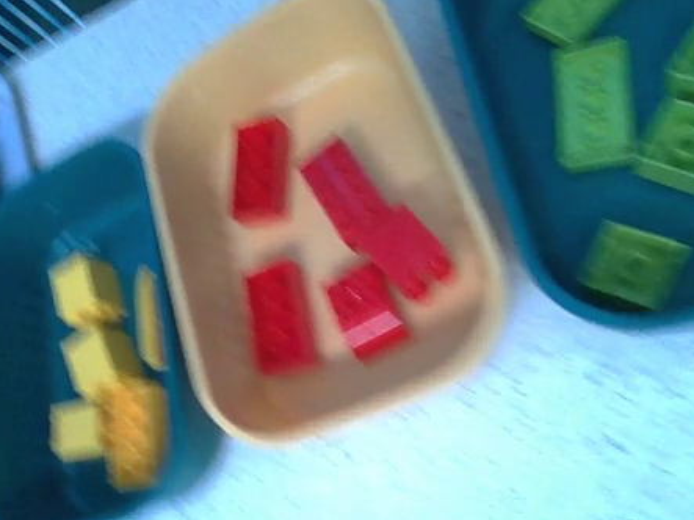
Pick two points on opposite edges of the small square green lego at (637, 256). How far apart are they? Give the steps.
True span ≈ 3.3 cm
Edges: (621, 300), (646, 232)
Span in the image = √((646 - 621)² + (300 - 232)²) = 72 px
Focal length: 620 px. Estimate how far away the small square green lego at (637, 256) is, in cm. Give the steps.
Distance = focal length × true span / span in the image = 620 × 3.3 / 72 = 28.4 cm
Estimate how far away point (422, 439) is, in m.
0.328
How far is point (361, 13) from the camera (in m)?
0.346
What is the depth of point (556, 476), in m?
0.294
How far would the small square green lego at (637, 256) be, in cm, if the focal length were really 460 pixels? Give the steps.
Distance = focal length × true span / span in the image = 460 × 3.3 / 72 = 21.1 cm
